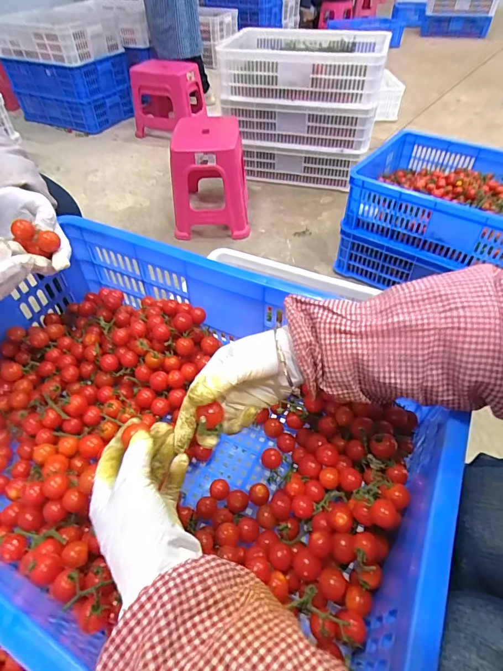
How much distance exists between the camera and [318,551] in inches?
14.13

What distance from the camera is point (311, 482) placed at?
0.422 metres

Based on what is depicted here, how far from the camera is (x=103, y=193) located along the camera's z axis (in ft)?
5.574

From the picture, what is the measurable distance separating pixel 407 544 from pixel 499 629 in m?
0.085

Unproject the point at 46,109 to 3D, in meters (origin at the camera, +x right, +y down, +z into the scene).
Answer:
(-1.229, -1.351, 2.244)

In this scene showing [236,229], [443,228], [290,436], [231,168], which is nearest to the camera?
[290,436]

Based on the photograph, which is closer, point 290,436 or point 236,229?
point 290,436

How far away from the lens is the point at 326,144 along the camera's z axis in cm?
154.4

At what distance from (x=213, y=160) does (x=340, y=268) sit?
0.546m

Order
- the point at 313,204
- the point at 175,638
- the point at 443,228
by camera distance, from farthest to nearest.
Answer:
1. the point at 313,204
2. the point at 443,228
3. the point at 175,638

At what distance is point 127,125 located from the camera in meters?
2.253

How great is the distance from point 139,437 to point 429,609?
235 mm

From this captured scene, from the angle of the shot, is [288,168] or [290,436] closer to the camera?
[290,436]

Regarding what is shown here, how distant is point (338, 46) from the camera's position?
5.099 ft

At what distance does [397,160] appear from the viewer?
1.262 m

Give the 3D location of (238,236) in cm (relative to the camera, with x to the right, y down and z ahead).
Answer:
(-4.9, -37.5, 141.6)

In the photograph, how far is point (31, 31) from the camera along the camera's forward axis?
1977 mm

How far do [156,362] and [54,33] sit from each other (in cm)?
226.4

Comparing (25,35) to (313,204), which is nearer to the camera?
(313,204)

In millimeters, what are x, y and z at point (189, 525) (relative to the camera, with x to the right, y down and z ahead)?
(-67, 207, 409)

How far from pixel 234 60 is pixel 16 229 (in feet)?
4.350

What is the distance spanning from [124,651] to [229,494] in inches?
9.64

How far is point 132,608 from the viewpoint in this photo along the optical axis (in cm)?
20.1
